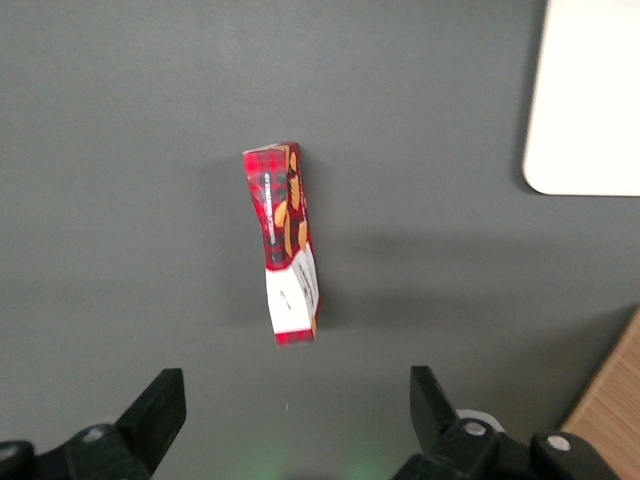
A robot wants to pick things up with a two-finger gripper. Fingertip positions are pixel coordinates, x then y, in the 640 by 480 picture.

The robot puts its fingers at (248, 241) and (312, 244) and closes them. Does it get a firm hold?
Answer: Yes

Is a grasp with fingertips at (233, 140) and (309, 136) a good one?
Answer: No

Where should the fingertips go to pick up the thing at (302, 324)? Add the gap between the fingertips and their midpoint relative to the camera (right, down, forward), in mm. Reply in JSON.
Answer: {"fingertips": [[250, 264], [318, 260]], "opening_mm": 77, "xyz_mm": [-43, 19, 431]}

